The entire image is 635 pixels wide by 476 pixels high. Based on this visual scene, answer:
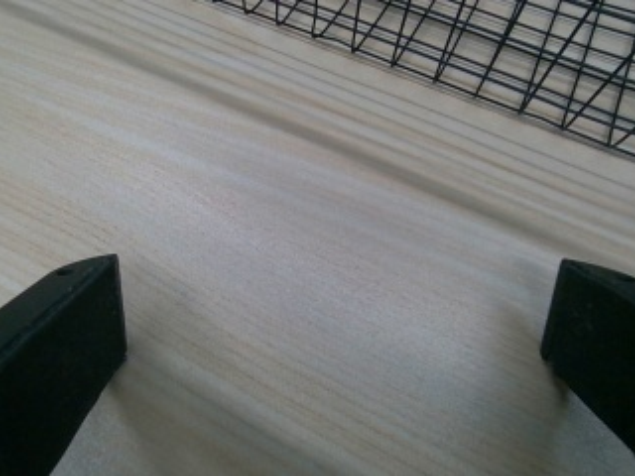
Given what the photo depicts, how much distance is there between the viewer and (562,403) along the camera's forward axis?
0.312 feet

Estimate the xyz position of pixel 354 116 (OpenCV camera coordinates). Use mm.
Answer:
(11, -36, 129)

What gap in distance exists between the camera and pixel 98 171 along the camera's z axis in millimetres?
115

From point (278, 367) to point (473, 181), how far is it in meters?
0.072

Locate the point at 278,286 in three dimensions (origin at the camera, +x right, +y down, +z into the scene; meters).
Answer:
(-0.009, 0.012, 0.104)

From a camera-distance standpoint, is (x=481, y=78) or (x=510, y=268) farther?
(x=481, y=78)

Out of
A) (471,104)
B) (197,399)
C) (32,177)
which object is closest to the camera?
(197,399)

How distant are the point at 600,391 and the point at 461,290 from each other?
36 millimetres

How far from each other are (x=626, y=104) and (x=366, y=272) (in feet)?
0.341

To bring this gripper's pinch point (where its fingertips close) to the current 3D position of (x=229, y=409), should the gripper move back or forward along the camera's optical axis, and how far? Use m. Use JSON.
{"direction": "back", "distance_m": 0.022}

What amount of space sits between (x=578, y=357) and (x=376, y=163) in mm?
67

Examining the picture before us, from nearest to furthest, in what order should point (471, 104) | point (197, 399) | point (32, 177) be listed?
point (197, 399) < point (32, 177) < point (471, 104)

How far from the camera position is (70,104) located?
4.93 inches

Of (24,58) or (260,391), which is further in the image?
(24,58)

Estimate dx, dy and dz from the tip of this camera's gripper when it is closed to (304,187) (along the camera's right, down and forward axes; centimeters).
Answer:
(-0.5, -2.0, 0.4)

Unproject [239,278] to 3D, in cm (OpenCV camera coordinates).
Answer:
(-1.9, 1.0, 10.4)

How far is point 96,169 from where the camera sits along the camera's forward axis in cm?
11.6

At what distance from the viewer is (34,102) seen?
125 mm

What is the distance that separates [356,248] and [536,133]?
2.65 inches

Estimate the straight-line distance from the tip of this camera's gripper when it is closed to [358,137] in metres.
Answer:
0.039

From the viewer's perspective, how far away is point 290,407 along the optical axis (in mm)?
92

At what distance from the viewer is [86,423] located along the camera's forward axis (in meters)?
0.087

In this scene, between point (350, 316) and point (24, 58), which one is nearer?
point (350, 316)

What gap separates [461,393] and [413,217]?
0.145 feet

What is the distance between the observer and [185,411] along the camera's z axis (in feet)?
0.295

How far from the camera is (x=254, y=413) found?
91mm

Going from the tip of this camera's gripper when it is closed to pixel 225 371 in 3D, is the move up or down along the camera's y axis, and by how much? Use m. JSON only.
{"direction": "down", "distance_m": 0.023}
